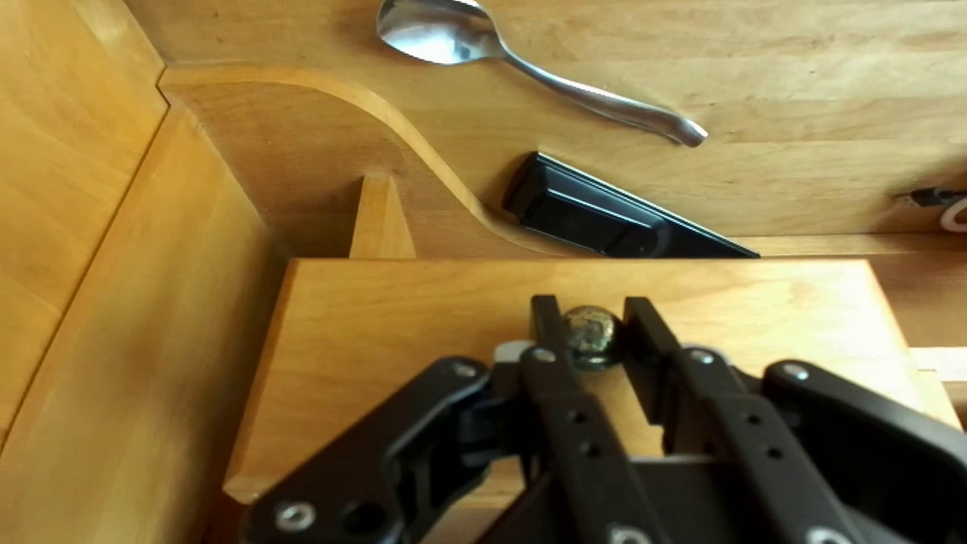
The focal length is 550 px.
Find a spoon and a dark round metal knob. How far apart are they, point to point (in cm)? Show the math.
Spoon: pixel (441, 31), depth ≈ 27.3 cm
Dark round metal knob: pixel (592, 323), depth ≈ 16.6 cm
Offset in the image plane ≈ 14.5 cm
Depth offset = 27.3 - 16.6 = 10.7 cm
Straight-line distance = sqrt(offset in the image plane^2 + depth offset^2) = sqrt(14.5^2 + 10.7^2) = 18.0 cm
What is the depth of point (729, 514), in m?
0.084
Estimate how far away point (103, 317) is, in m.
0.245
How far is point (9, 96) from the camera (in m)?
0.212
